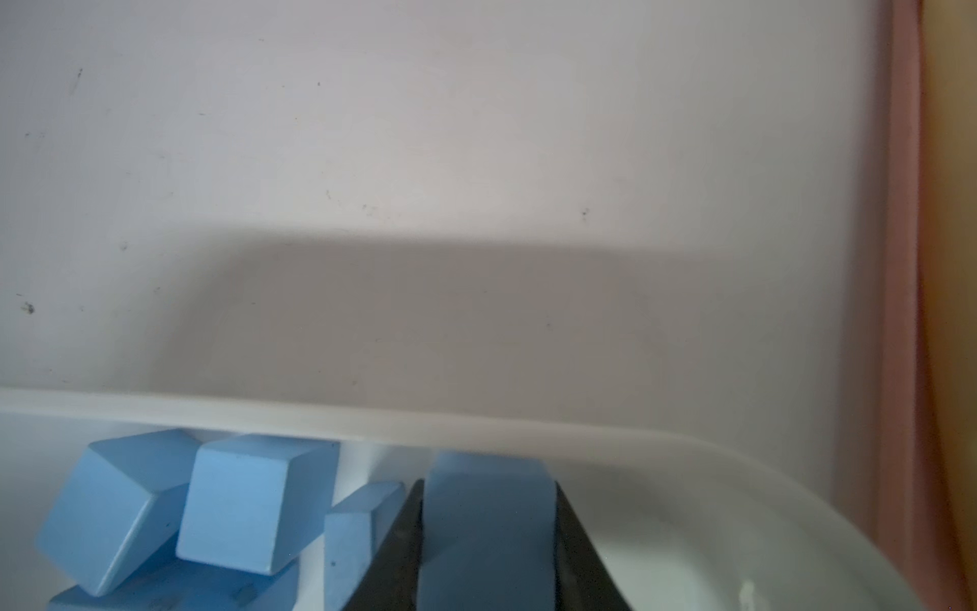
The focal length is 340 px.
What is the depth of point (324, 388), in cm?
13.4
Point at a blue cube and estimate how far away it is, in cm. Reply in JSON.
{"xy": [490, 497], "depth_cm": 7.7}
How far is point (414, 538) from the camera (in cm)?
7.4
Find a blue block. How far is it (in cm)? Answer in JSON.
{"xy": [117, 512], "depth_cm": 10.3}
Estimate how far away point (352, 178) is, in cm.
15.1
